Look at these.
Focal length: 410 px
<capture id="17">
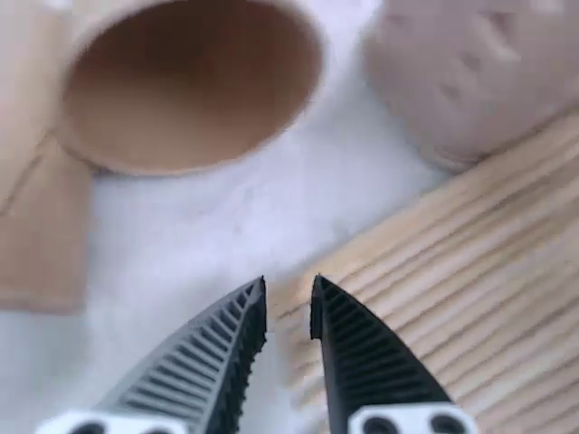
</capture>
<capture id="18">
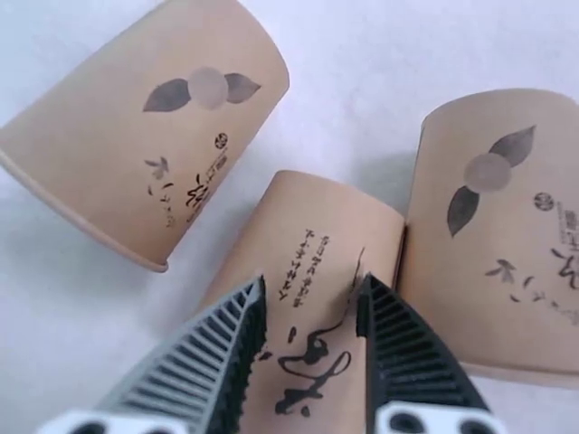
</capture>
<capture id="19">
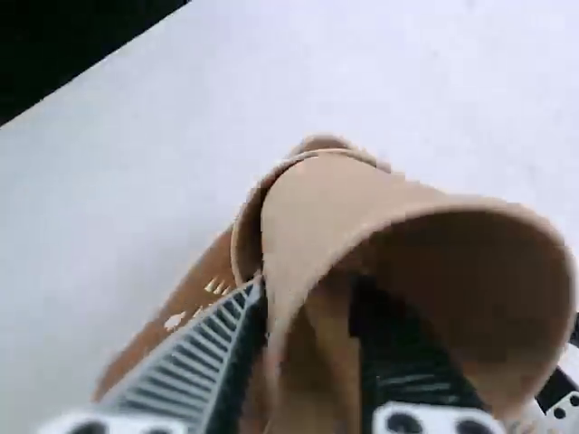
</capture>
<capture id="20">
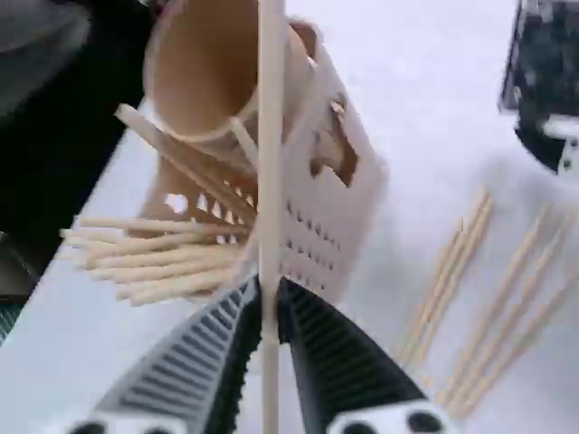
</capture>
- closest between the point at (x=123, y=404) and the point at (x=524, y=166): the point at (x=123, y=404)
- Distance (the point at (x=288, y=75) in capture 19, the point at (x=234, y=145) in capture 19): 72 millimetres
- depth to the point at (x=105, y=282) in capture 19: 320 millimetres
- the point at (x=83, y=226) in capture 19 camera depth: 329 millimetres
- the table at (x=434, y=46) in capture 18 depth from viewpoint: 153 millimetres
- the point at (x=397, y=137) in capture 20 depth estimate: 345 millimetres
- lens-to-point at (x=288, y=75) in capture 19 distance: 335 millimetres
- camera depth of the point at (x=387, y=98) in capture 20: 356 millimetres
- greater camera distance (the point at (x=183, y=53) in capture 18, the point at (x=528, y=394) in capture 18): the point at (x=528, y=394) in capture 18
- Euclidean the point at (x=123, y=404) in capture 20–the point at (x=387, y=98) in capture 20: 329 millimetres
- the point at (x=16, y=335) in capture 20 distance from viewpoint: 460 millimetres
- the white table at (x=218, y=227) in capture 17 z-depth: 138 millimetres
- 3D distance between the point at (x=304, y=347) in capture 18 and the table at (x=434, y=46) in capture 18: 118 millimetres
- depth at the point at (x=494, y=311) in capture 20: 289 millimetres
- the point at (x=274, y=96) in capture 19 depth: 334 millimetres
